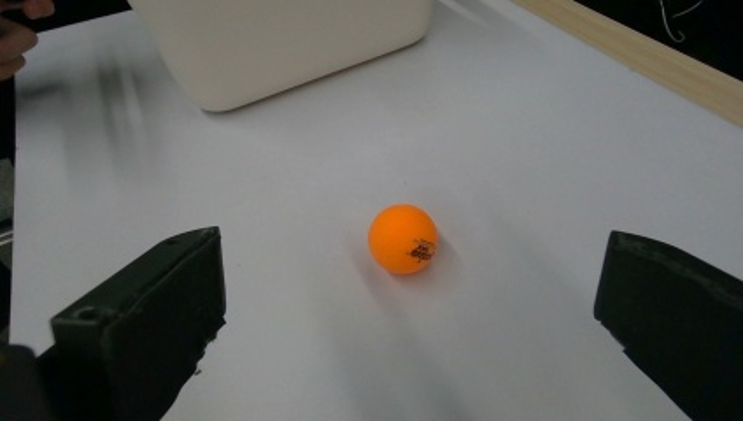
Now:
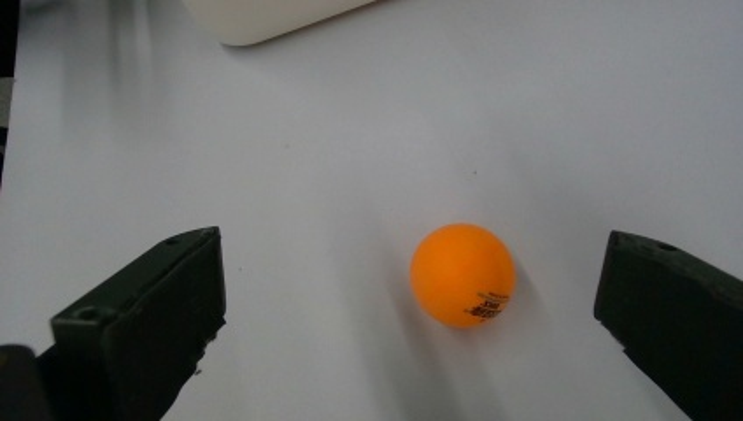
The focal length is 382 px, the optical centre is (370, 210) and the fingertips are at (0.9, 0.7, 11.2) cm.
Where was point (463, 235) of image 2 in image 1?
[399, 209]
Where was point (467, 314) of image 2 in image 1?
[408, 256]
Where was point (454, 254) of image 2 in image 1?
[393, 220]
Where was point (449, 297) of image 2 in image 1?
[394, 246]
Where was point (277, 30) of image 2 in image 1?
[250, 98]
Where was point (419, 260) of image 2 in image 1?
[372, 232]
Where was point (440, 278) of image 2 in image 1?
[386, 237]
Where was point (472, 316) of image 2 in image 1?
[412, 258]
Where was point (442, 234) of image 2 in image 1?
[384, 212]
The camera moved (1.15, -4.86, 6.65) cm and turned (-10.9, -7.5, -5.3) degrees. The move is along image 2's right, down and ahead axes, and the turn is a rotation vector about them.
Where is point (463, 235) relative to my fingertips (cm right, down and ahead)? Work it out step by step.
In image 1: (399, 209)
Lens distortion: small
Without the rotation = (399, 209) rotated by (10.9, 7.5, 5.3) degrees = (455, 140)
Parallax in y = 140 − 235 = -95 px
Pixels from centre = 140 − 210 = -70 px
Depth = (focal length × move down − pixels from centre × move ahead) ÷ parallax = (382 × (-4.86) − (-70) × 6.65) ÷ (-95) = (-1856.52 − (-465.5)) ÷ (-95) = -1391.02 ÷ (-95) = 14.6 cm
Right of the camera = (x − centre x) × depth ÷ focal length = (463 − 370) × 14.6 ÷ 382 = 3.6 cm
Down from the camera = (y − centre y) × depth ÷ focal length = (235 − 210) × 14.6 ÷ 382 = 1.0 cm
Offset = (right, down, depth) − fingertips = (3.6, 1.0, 14.6) − (0.9, 0.7, 11.2) = (2.7, 0.3, 3.4) cm
Between the fingers? no
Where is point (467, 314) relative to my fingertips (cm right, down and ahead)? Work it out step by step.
In image 1: (408, 256)
Lens distortion: small
Without the rotation = (408, 256) rotated by (10.9, 7.5, 5.3) degrees = (458, 189)
Parallax in y = 189 − 314 = -125 px
Pixels from centre = 189 − 210 = -21 px
Depth = (focal length × move down − pixels from centre × move ahead) ÷ parallax = (382 × (-4.86) − (-21) × 6.65) ÷ (-125) = (-1856.52 − (-139.65)) ÷ (-125) = -1716.87 ÷ (-125) = 13.7 cm
Right of the camera = (x − centre x) × depth ÷ focal length = (467 − 370) × 13.7 ÷ 382 = 3.5 cm
Down from the camera = (y − centre y) × depth ÷ focal length = (314 − 210) × 13.7 ÷ 382 = 3.7 cm
Offset = (right, down, depth) − fingertips = (3.5, 3.7, 13.7) − (0.9, 0.7, 11.2) = (2.6, 3.0, 2.5) cm
Between the fingers? no
